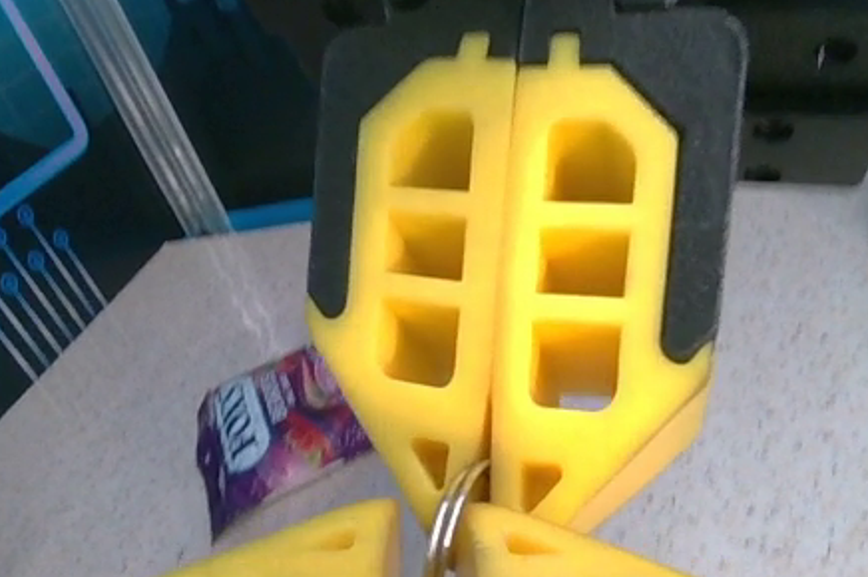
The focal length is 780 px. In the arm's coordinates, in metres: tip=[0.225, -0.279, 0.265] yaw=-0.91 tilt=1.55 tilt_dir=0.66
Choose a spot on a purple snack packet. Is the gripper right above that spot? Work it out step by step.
Purple snack packet: pixel (275, 424)
Going straight down, the gripper lands at: (430, 544)
Offset right in the picture ≈ -0.174 m
Offset up in the picture ≈ 0.316 m
Picture right, in the arm's axes = (cos(yaw), sin(yaw)) = (cos(-0.91), sin(-0.91)) = (0.614, -0.790)
Picture up, in the arm's axes = (-sin(yaw), cos(yaw)) = (0.790, 0.614)
Move = offset right × picture right + offset up × picture up = -0.174 × (0.614, -0.790) + 0.316 × (0.790, 0.614) = (0.143, 0.331) m
Goal = tip + move = (0.225, -0.279) + (0.143, 0.331) = (0.368, 0.052) m
Distance to move = √(0.143² + 0.331²) = 0.361 m
Lined up (within 0.02 m)? 0.361 ≥ 0.02, so no
